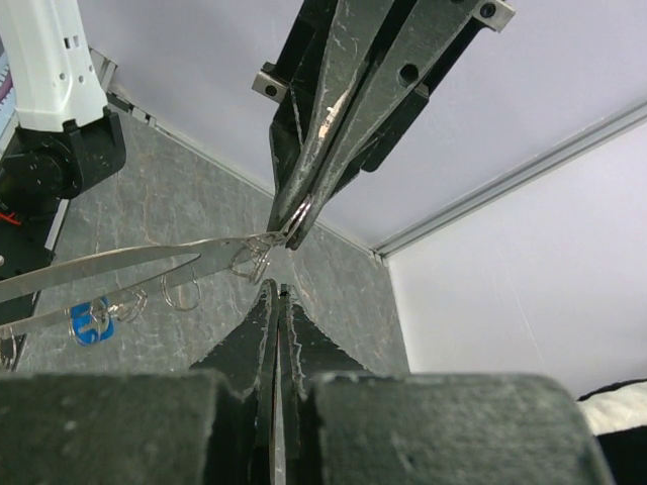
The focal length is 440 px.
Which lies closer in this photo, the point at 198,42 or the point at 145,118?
the point at 198,42

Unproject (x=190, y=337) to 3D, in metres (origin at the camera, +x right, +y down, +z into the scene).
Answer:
(-0.167, 0.120, 0.534)

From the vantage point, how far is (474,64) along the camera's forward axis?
2.401 feet

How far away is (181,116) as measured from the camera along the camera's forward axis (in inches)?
29.19

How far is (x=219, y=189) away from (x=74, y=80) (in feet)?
1.222

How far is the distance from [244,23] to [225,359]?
65.3 cm

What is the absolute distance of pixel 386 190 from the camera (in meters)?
0.951

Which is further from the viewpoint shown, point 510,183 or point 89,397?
point 510,183

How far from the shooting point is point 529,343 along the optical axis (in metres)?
0.811

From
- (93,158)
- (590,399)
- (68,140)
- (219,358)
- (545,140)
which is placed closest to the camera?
(219,358)

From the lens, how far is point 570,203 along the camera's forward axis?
865 mm

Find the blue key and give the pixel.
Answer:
[91,320]

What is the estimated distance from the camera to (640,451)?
0.508 m

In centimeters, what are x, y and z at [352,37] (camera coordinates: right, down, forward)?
(1.1, -7.9, 16.9)

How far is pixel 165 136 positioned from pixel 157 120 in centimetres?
6.2

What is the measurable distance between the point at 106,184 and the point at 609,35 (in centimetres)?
78.4

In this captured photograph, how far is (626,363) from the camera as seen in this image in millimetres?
709

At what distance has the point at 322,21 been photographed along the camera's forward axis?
0.190m
